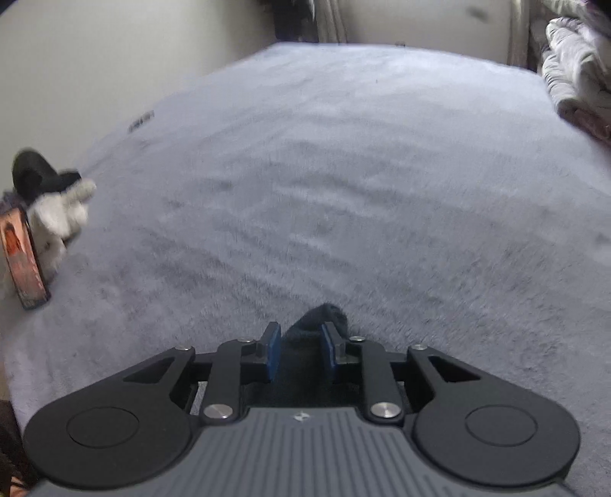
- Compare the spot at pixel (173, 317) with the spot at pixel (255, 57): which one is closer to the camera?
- the spot at pixel (173, 317)
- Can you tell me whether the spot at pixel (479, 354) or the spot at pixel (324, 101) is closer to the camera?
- the spot at pixel (479, 354)
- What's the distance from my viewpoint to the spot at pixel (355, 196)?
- 309 mm
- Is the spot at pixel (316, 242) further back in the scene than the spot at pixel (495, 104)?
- no
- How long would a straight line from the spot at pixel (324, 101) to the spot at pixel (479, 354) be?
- 555 mm
